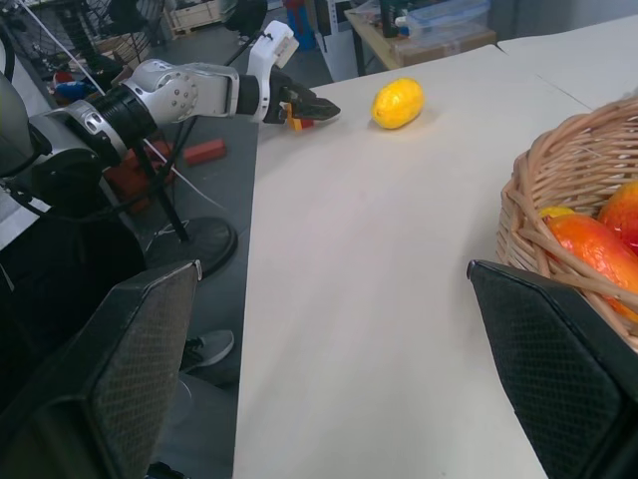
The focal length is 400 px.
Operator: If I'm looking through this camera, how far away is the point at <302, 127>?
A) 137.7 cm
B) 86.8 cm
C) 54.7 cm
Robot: C)
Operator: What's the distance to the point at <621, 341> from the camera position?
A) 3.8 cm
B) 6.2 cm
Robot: B)
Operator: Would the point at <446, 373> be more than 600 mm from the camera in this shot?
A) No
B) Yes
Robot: A)
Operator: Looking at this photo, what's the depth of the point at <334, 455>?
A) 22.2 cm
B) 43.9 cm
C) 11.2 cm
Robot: A)
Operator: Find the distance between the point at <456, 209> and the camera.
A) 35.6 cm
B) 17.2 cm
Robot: A)
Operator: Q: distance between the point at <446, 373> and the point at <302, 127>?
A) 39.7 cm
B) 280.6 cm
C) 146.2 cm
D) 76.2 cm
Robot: A)
